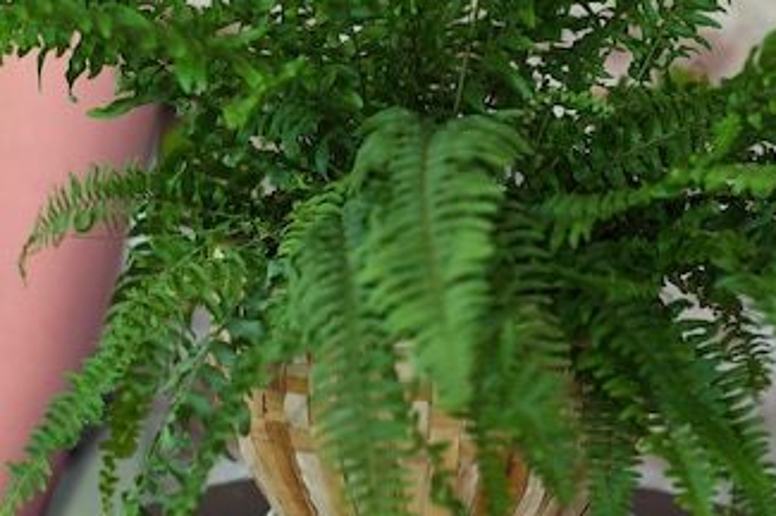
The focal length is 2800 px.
### Report the depth value at the green fern frond @ (430, 235). Answer in a sentence.
The green fern frond @ (430, 235) has a depth from the camera of 4ft.

### The spot at (567, 127) — depth? Answer in a sentence.
The spot at (567, 127) is at a depth of 4ft.

### quick q: the spot at (550, 240) under 7ft from the cam? Return a boolean.
true

### How far away does the spot at (335, 318) sit from the point where this was shot? Answer in a sentence.
The spot at (335, 318) sits 4ft from the camera.

### Guess how far the spot at (187, 280) is from the lens. Answer in a sentence.
The spot at (187, 280) appears at a camera distance of 4ft.

